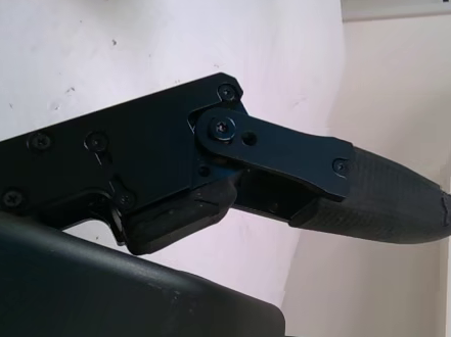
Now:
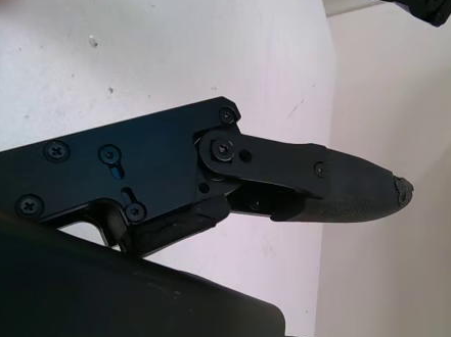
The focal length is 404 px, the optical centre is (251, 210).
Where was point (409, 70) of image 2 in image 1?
[413, 88]
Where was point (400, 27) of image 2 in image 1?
[411, 44]
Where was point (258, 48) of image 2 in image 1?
[265, 38]
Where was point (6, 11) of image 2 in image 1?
out of view
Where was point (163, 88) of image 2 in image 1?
[166, 57]
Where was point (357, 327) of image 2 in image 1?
[322, 324]
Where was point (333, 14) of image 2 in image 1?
[348, 21]
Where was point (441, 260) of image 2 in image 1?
[412, 273]
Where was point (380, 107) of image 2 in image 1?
[380, 119]
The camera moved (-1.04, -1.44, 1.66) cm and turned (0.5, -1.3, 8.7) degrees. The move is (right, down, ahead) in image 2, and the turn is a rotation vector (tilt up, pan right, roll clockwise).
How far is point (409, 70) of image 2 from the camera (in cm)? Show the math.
Match in image 1: (413, 88)
Lens distortion: small
With the camera's turn undone = (413, 88) rotated by (-0.5, 1.3, -8.7) degrees = (403, 67)
Shift in x = 403 - 409 = -6 px, too small to triangulate
Depth ≈ 102.7 cm
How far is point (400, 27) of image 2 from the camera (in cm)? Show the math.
Match in image 1: (411, 44)
Lens distortion: small
With the camera's turn undone = (411, 44) rotated by (-0.5, 1.3, -8.7) degrees = (394, 24)
Shift in x = 394 - 400 = -6 px, too small to triangulate
Depth ≈ 112.7 cm
